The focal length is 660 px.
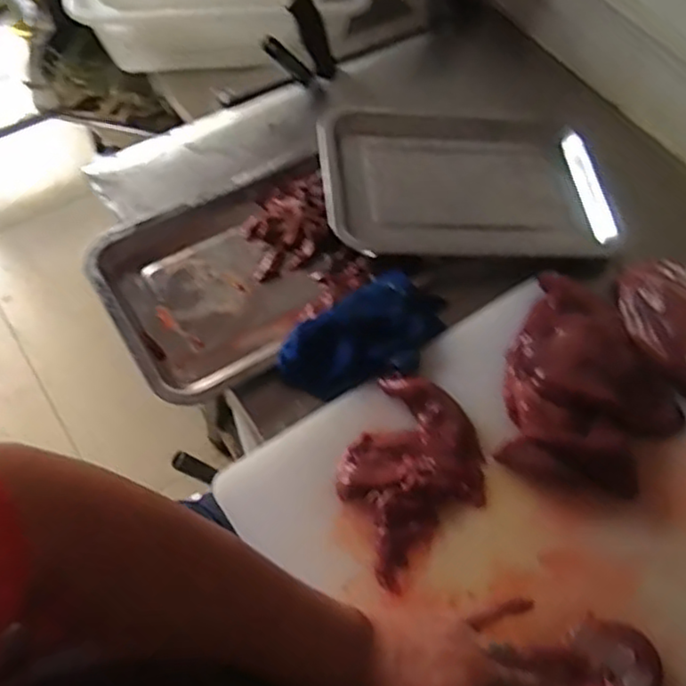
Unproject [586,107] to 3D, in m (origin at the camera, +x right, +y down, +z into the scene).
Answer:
(0.319, -0.308, 0.878)

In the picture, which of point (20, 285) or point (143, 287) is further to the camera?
point (20, 285)

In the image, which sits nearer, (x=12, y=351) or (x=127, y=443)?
(x=127, y=443)

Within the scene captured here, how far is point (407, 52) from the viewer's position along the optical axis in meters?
0.884

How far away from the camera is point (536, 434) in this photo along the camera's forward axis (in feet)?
1.829

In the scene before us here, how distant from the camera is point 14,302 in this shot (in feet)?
4.895

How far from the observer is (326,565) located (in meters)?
0.513

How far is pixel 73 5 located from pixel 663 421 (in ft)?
2.661

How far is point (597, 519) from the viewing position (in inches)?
21.17

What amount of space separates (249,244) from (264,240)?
0.016m

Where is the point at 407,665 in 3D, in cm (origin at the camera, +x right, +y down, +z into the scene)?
(4.3, 21.2, 43.0)

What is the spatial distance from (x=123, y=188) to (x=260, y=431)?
320mm

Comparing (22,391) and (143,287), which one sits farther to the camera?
(22,391)

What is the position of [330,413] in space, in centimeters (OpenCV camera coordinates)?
(-1.1, 6.1, 57.0)

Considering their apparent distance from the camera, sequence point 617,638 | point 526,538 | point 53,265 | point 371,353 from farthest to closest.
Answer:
point 53,265
point 371,353
point 526,538
point 617,638

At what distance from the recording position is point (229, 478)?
53.6cm

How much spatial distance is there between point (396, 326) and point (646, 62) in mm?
488

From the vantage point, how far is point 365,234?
2.179ft

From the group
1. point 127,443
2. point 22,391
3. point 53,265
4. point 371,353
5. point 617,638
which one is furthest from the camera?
point 53,265

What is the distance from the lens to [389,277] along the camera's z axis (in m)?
0.632

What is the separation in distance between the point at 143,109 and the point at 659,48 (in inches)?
30.33

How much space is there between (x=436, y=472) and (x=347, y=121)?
407 mm

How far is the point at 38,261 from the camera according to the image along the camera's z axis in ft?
4.958
